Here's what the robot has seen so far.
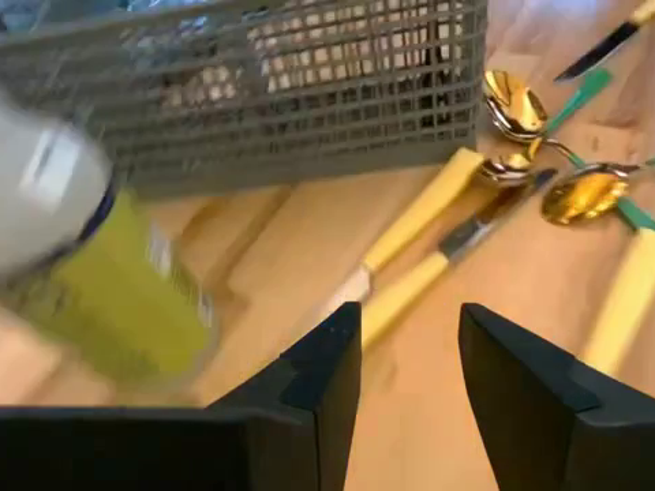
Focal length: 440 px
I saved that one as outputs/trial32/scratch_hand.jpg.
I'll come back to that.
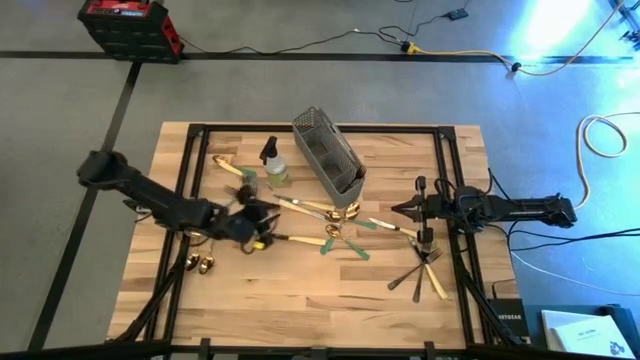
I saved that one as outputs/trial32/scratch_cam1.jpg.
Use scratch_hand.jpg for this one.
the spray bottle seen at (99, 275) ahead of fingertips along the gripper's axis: 6.0cm
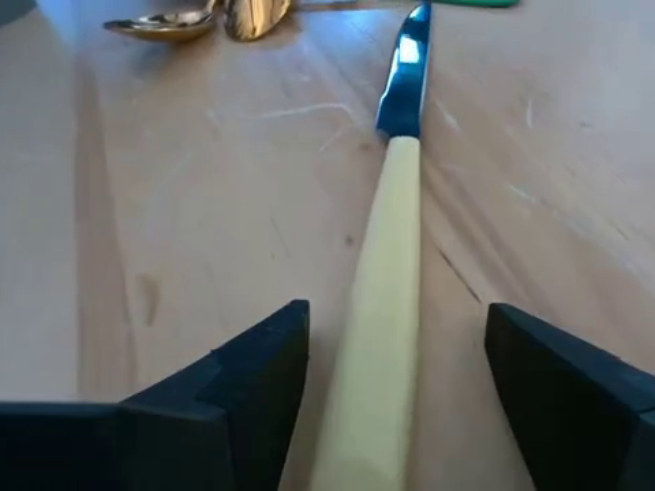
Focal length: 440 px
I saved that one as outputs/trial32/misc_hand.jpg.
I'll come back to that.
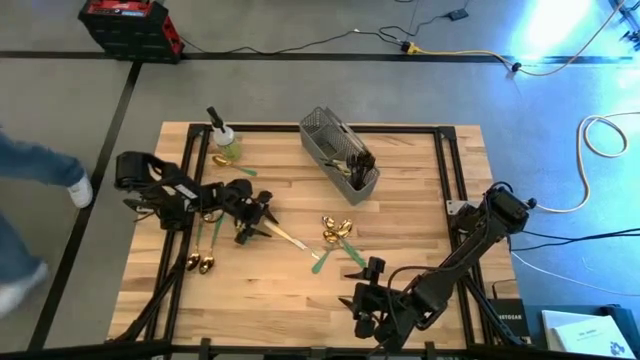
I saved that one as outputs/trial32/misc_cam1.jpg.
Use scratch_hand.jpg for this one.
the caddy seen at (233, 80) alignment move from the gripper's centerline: 8.9cm left, then 6.1cm up
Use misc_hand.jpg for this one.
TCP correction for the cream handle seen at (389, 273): 0.3cm left, then 1.5cm up
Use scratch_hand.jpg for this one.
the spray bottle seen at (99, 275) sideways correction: 11.2cm left
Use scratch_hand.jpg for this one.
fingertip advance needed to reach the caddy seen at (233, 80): 19.6cm
